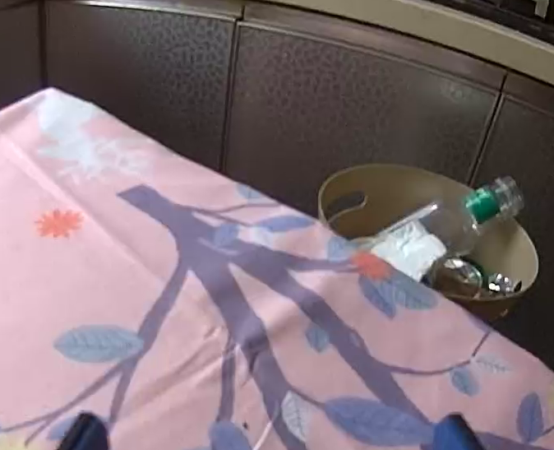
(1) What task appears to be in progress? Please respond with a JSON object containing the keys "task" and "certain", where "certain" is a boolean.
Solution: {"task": "possibly clearing items from the table into the bin", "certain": false}
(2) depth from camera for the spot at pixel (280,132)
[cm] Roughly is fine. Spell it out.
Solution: Seventy-six centimetres
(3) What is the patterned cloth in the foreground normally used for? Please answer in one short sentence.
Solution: It is normally used to cover and protect a table.
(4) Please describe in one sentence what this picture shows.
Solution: The picture shows a surface covered with a pink cloth printed with branches, leaves and flowers, beside a tan bin holding a clear bottle and other items, with dark textured panels behind.
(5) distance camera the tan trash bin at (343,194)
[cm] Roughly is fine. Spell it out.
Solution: Fifty-one centimetres
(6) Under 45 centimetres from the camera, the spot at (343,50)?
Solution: No
